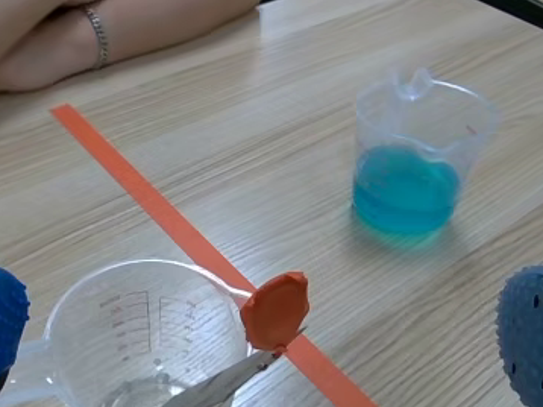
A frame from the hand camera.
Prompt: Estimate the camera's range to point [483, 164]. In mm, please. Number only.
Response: 532

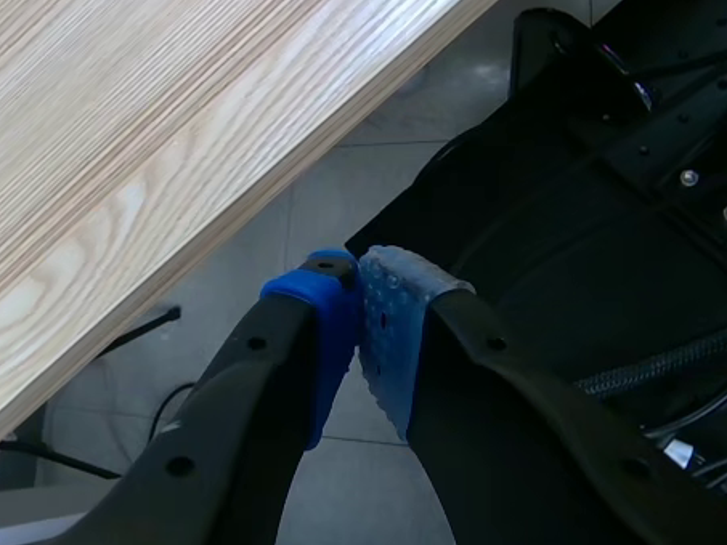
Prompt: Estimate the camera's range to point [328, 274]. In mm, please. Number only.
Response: 115

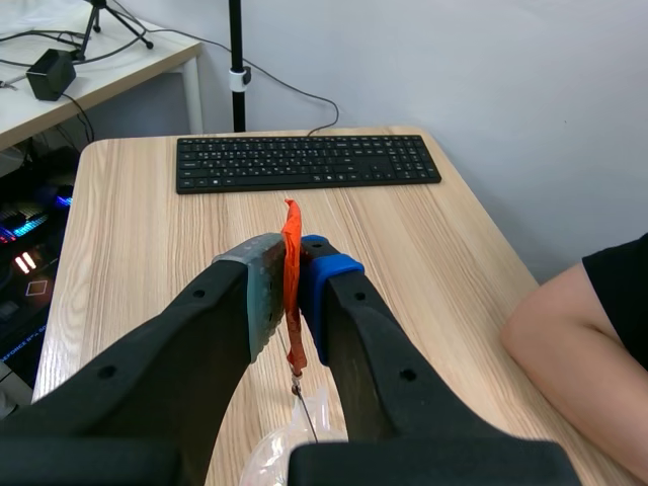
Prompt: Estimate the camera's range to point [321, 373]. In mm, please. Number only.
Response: 422

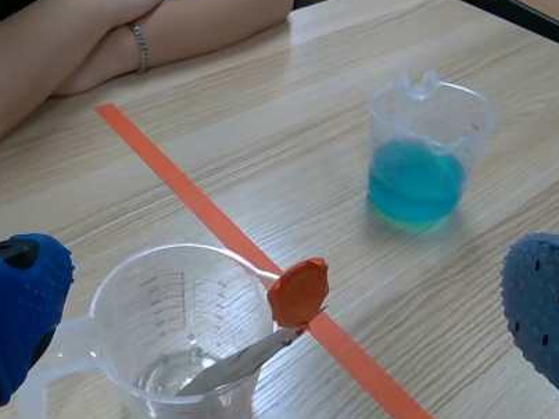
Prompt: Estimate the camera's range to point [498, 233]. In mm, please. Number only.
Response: 453

